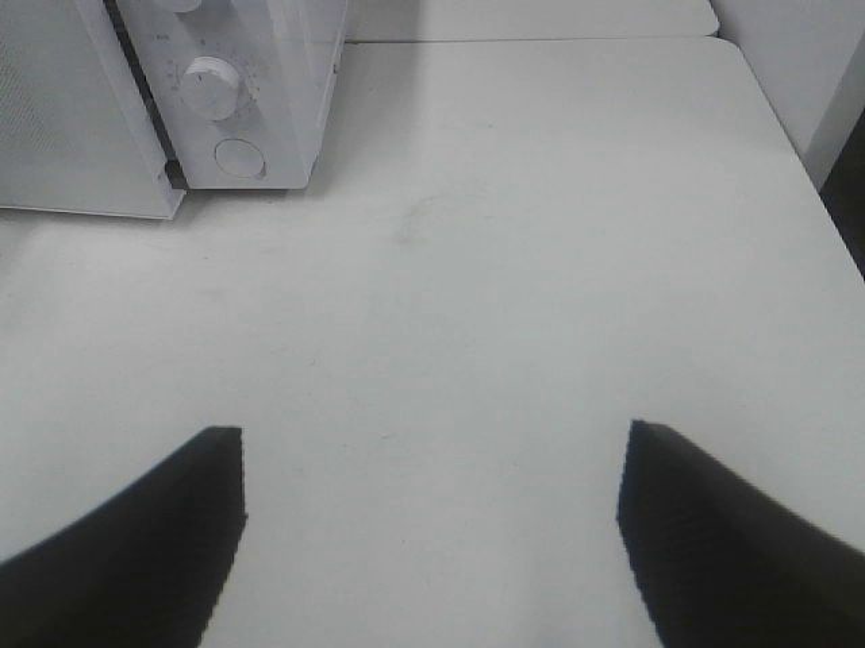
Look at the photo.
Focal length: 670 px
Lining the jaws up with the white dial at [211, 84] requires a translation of 13 cm left and 4 cm up.
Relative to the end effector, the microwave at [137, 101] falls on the left.
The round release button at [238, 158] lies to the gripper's left.
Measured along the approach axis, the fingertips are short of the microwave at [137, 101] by 39 cm.
